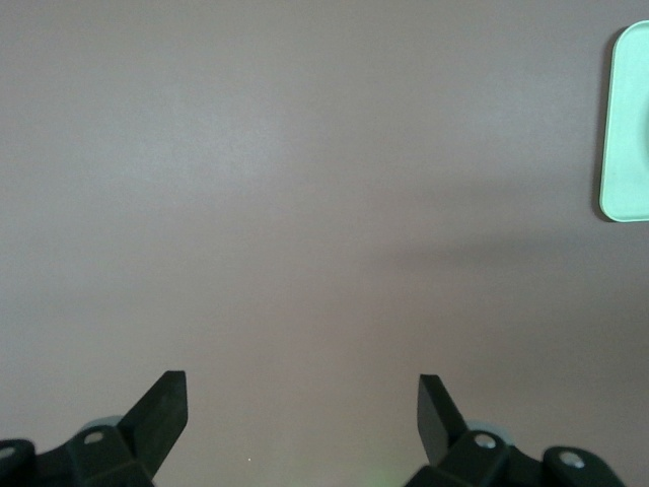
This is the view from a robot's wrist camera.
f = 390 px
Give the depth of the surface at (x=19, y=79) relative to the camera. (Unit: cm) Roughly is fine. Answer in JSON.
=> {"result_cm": 56}
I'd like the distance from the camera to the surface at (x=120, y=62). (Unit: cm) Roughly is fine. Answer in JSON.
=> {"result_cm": 55}
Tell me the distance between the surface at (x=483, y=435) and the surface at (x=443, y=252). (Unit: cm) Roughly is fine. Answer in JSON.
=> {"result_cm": 50}
